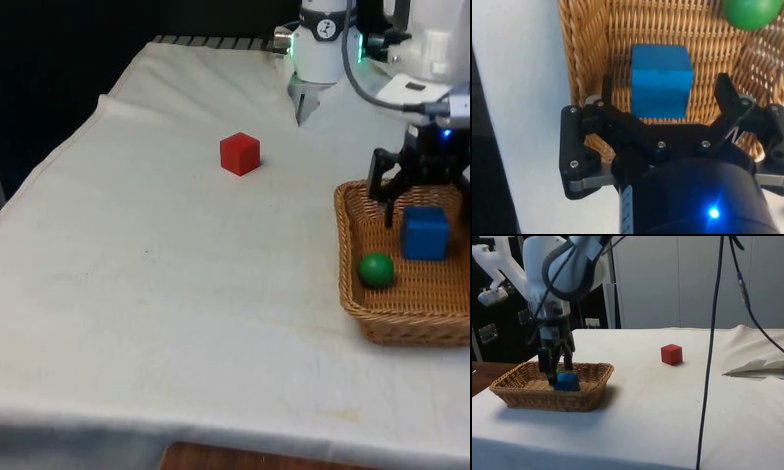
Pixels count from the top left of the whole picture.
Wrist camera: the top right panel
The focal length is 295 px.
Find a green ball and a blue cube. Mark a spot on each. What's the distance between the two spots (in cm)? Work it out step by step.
Green ball: at (750, 12), depth: about 21.9 cm
Blue cube: at (659, 80), depth: about 23.7 cm
Difference in the image plane: about 8.0 cm
Depth difference = 23.7 - 21.9 = 1.8 cm
Total distance = sqrt(difference in the image plane^2 + depth difference^2) = sqrt(8.0^2 + 1.8^2) = 8.2 cm
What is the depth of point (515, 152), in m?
0.396
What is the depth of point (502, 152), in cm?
39.7
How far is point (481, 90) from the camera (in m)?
1.260
